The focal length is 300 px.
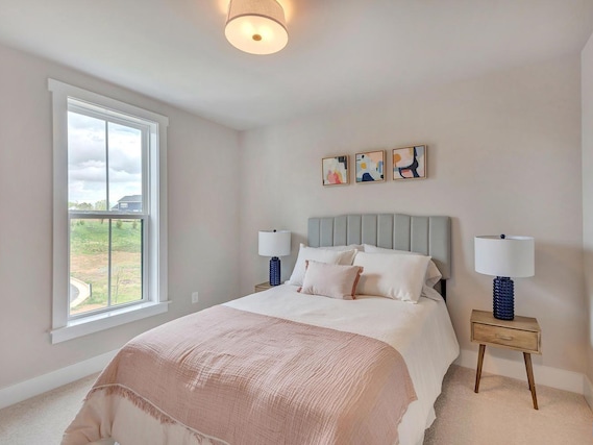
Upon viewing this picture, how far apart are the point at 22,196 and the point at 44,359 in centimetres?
125

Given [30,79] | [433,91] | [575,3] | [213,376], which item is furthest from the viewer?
[433,91]

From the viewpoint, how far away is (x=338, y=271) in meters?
2.48

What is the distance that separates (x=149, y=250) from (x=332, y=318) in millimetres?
2171

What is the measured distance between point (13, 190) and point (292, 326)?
7.28 ft

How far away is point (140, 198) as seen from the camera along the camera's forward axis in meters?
3.11

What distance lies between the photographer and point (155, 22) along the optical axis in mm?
1881

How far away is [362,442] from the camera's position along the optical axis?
103 cm

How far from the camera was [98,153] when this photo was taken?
109 inches

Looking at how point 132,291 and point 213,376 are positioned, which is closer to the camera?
point 213,376

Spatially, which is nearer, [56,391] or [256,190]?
[56,391]

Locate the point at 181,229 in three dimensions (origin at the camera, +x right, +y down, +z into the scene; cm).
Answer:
(-128, 8, 341)

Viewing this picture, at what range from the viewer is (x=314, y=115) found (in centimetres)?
346

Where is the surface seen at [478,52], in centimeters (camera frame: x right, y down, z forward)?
(135, -125, 214)

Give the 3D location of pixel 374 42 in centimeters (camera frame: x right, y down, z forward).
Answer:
(54, -124, 203)

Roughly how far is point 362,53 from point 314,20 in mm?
518

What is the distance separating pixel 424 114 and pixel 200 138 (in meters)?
2.50

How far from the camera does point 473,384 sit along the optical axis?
7.54 ft

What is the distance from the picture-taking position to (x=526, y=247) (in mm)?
2016

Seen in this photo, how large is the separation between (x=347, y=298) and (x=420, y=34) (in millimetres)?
1938

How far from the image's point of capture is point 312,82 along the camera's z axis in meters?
2.66

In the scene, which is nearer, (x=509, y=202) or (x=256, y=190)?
(x=509, y=202)

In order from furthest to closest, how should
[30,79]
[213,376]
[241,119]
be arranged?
[241,119] > [30,79] > [213,376]
